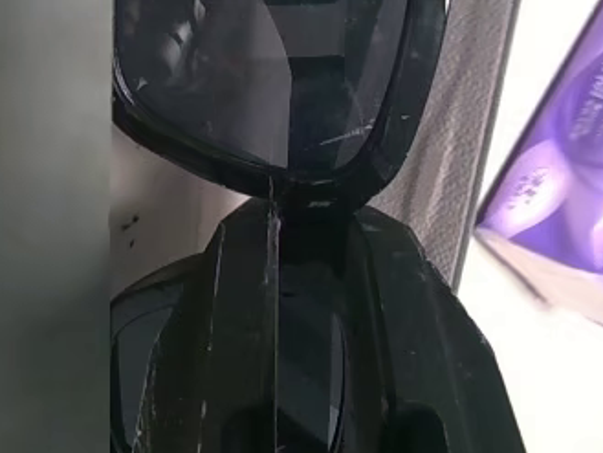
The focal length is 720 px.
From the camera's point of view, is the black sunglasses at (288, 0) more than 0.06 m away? yes
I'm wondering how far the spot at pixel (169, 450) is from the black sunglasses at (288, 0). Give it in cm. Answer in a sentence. Between the black sunglasses at (288, 0) and the spot at pixel (169, 450), the distance is 6.5 cm.
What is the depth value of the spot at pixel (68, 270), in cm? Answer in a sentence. The camera sees the spot at pixel (68, 270) at a depth of 11.9 cm.
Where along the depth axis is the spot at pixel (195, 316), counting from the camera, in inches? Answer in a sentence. In this image, the depth of the spot at pixel (195, 316) is roughly 3.8 in.
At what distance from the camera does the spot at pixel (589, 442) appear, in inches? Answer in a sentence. The spot at pixel (589, 442) lies at roughly 20.6 in from the camera.
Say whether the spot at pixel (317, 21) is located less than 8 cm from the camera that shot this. no
